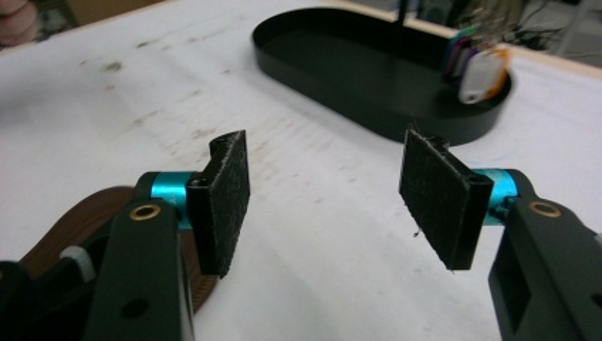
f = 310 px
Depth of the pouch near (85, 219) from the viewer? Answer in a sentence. The distance from the camera to the pouch near (85, 219) is 19.3 cm.
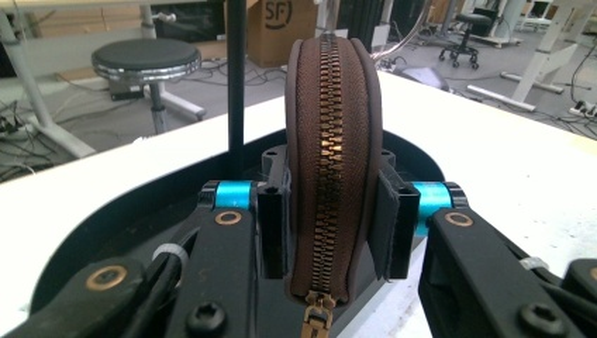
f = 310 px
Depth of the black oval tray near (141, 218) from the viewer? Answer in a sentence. The distance from the camera to the black oval tray near (141, 218) is 21.8 cm.
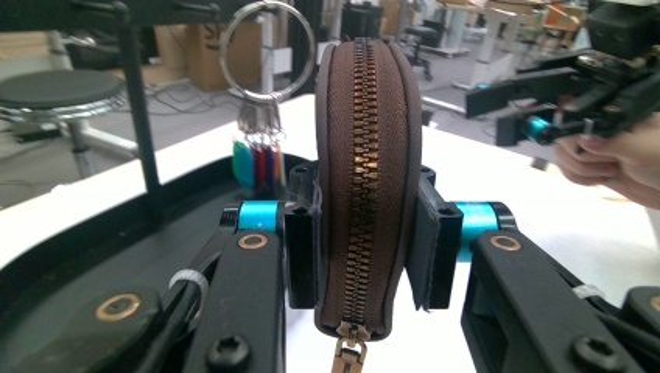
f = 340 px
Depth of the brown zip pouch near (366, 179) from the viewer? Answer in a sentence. The distance from the camera to the brown zip pouch near (366, 179) is 8.2 cm.
